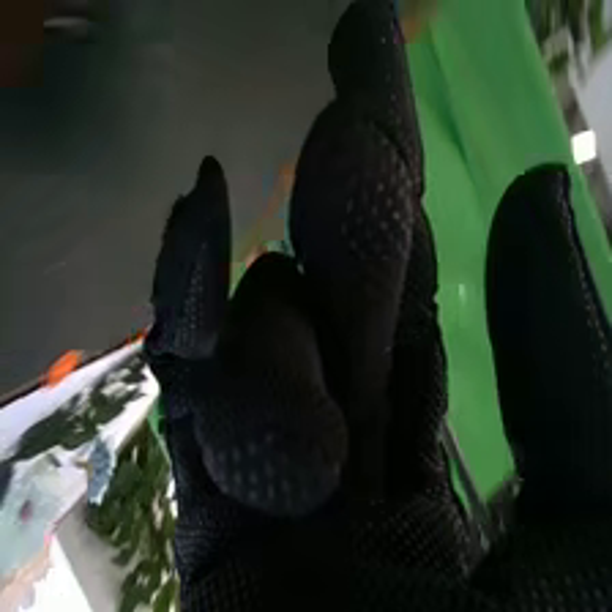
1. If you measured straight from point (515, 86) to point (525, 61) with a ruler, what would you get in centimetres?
approx. 5 cm
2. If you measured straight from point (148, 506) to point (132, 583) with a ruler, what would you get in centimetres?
approx. 32 cm
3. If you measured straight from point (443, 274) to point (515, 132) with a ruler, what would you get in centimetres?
approx. 34 cm
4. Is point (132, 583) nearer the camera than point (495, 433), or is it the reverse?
point (495, 433)
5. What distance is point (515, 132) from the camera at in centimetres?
approx. 101 cm
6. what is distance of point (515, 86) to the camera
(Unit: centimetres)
approx. 100 cm
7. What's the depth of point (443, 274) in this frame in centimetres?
approx. 114 cm
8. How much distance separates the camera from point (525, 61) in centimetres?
approx. 97 cm
